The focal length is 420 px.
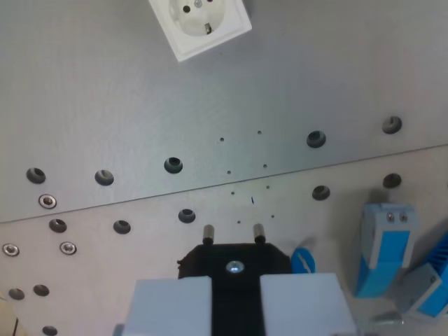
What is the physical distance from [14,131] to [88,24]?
0.414 feet

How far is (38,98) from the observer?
1.263 feet

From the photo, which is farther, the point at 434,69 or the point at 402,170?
the point at 402,170

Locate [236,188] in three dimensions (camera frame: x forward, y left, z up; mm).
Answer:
(432, -12, -12)

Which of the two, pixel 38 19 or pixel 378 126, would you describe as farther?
pixel 378 126

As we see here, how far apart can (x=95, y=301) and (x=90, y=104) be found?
242 millimetres

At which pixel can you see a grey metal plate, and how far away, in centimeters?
[140,105], 38.9 centimeters

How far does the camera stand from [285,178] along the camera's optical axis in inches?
16.82

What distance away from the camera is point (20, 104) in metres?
0.387

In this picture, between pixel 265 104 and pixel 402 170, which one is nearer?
pixel 265 104

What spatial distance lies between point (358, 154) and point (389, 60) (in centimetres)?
9.0

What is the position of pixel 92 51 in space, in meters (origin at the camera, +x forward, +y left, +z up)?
(0.366, 0.113, 0.107)

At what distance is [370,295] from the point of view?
48.8cm

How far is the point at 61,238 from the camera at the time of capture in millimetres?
456

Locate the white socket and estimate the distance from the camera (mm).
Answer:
(200, 24), 324 mm

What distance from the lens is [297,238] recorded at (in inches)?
18.24

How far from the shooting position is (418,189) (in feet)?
1.437

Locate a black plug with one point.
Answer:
(235, 263)

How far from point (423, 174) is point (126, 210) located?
303 mm

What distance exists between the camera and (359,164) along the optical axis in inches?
16.63
